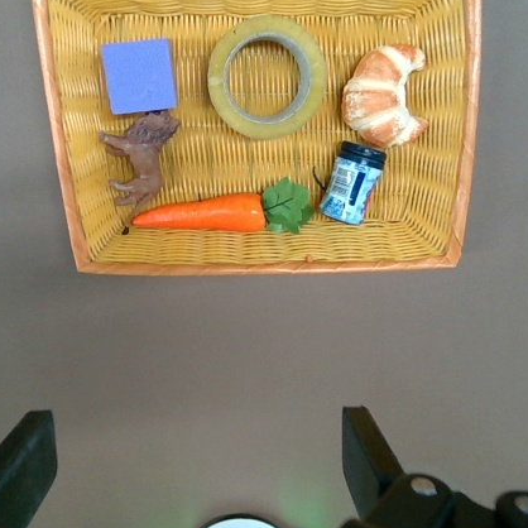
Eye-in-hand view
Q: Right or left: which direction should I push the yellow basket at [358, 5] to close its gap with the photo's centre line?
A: left
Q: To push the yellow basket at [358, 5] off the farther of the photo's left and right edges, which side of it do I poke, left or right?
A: right
